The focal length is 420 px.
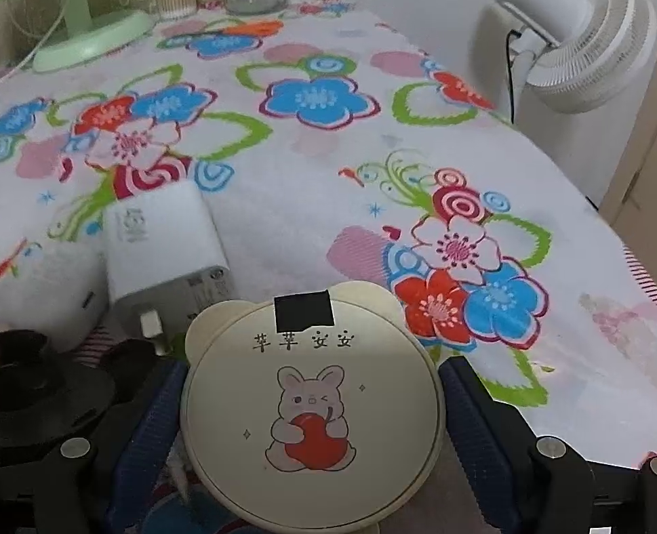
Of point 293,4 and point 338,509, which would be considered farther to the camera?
point 293,4

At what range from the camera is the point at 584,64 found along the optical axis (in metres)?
0.471

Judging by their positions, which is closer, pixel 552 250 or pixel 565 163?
pixel 552 250

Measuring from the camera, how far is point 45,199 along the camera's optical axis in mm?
210

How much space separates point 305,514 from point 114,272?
4.18 inches

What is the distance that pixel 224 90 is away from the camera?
288 millimetres

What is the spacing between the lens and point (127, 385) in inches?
4.76

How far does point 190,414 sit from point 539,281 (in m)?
0.148

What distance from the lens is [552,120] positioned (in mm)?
874

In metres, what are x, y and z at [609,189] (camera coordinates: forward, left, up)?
(1.059, -0.869, 0.231)

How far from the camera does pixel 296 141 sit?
0.776 ft

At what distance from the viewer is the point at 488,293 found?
0.536 feet

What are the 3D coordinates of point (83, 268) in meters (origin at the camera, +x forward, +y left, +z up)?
(0.150, 0.100, -0.001)

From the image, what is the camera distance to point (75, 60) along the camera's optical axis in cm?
37.4

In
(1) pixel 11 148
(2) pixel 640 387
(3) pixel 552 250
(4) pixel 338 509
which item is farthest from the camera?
(1) pixel 11 148

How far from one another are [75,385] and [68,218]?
0.408 feet

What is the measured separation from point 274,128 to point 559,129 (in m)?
0.938
